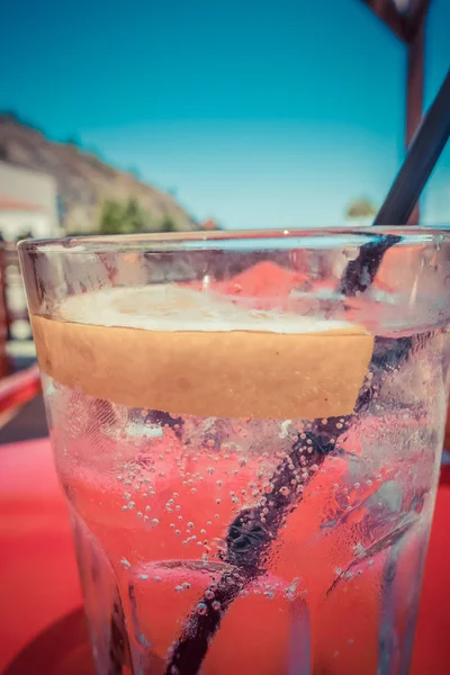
Operator: Could you tell me how long the lemon slice is in the real world in centimeters? Reply in plain English.
Robot: From one end to the other, the lemon slice is roughly 6.0 cm.
